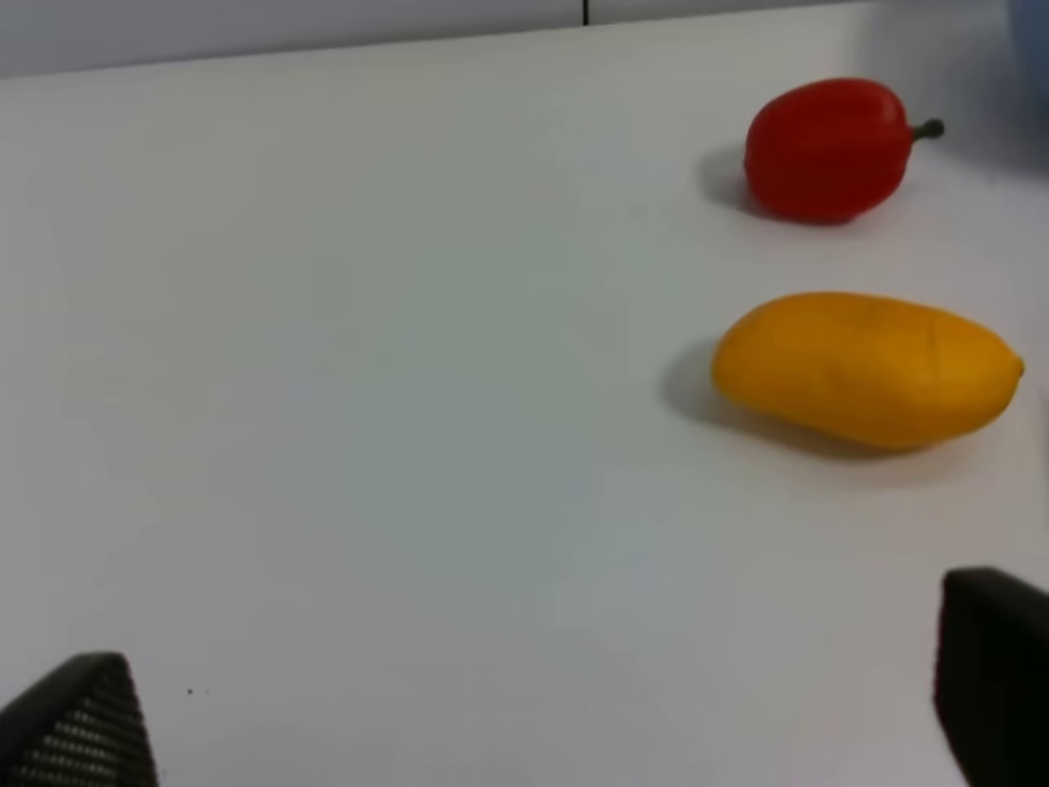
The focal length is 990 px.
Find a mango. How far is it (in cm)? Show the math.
Position in the image: (882, 373)
Opposite edges: (848, 438), (887, 297)
Span in the image = sqrt((887 - 848)^2 + (438 - 297)^2) = 146 px
True span: about 6.1 cm
Distance = focal length * true span / span in the image = 990 * 6.1 / 146 = 41.4 cm
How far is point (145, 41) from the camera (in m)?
0.664
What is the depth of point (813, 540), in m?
0.402
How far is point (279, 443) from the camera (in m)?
0.451
